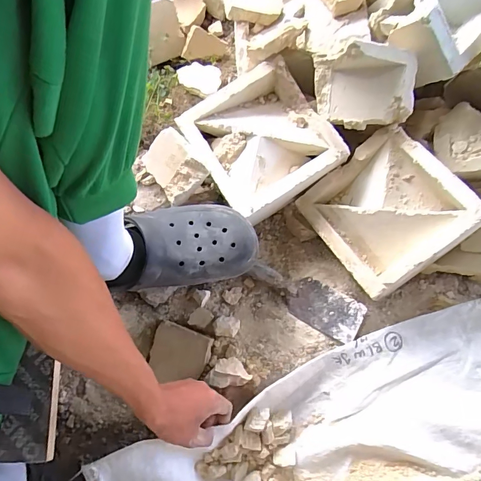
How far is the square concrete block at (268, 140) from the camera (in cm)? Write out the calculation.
Edge pixels: (222, 87), (297, 195)
True size ≈ 21.1 cm
Size in the image = √((297 - 222)² + (195 - 87)²) = 131 px
Focal length ≈ 380 px
Distance = focal length × true size / size in the image = 380 × 21.1 / 131 = 61.2 cm
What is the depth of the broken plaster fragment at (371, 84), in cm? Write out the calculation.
Edge pixels: (314, 84), (415, 84)
True size ≈ 14.7 cm
Size in the image = 415 - 314 = 101 px
Distance = focal length × true size / size in the image = 380 × 14.7 / 101 = 55.3 cm
